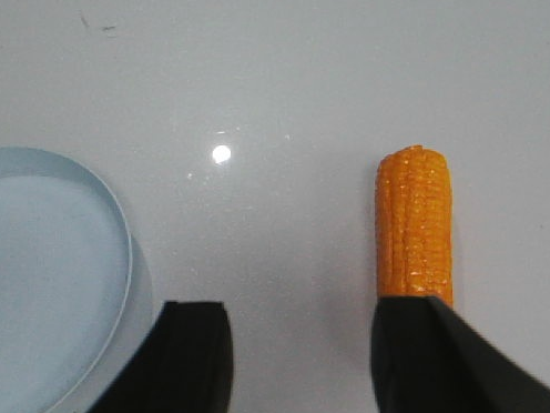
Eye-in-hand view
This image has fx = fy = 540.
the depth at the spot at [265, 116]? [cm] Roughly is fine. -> 38 cm.
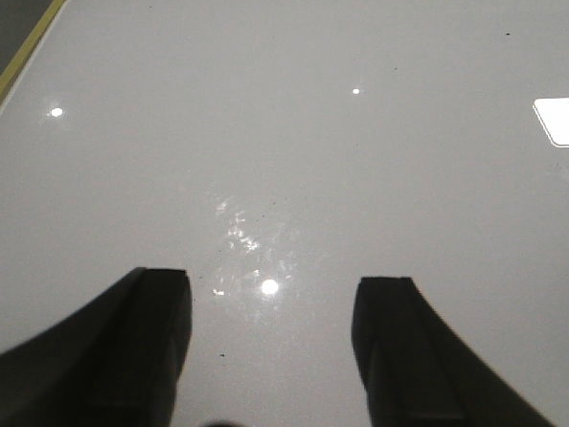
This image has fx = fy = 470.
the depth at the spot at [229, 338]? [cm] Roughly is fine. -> 36 cm.
